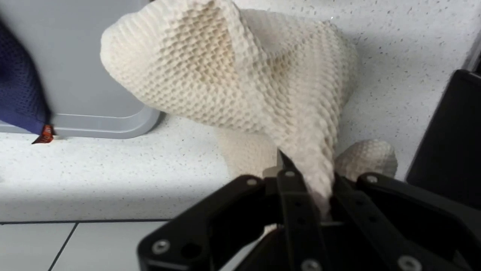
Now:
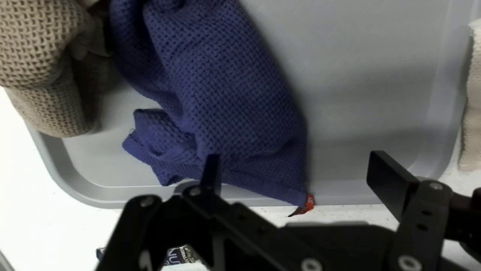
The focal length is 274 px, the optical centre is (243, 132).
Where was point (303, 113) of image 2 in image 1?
[24, 44]
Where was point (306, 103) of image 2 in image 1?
[24, 35]
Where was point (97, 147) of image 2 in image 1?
out of view
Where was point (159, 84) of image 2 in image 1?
out of view
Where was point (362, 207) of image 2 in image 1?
[116, 142]
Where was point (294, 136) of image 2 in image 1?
[5, 65]
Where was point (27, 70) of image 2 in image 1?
out of view
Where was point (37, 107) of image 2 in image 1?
out of view
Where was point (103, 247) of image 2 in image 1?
out of view
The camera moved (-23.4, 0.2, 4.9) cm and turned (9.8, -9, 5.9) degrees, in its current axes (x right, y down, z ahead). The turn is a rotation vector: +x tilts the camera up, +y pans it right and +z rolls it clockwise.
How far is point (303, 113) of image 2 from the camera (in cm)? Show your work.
Same point in image 1: (24, 44)
Lens distortion: small
With the camera's turn undone = (24, 44) rotated by (-9.8, 9, -5.9) degrees = (88, 117)
Shift in x = 88 − 303 = -215 px
Pixels from centre = 88 − 243 = -155 px
Depth = (focal length × move right − pixels from centre × move ahead) ÷ shift = (274 × (-23.4) − (-155) × 4.9) ÷ (-215) = (-6411.6 − (-759.5)) ÷ (-215) = -5652.1 ÷ (-215) = 26.3 cm
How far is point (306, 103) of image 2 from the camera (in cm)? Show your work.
Same point in image 1: (24, 35)
Lens distortion: small
With the camera's turn undone = (24, 35) rotated by (-9.8, 9, -5.9) degrees = (88, 110)
Shift in x = 88 − 306 = -218 px
Pixels from centre = 88 − 243 = -155 px
Depth = (focal length × move right − pixels from centre × move ahead) ÷ shift = (274 × (-23.4) − (-155) × 4.9) ÷ (-218) = (-6411.6 − (-759.5)) ÷ (-218) = -5652.1 ÷ (-218) = 25.9 cm
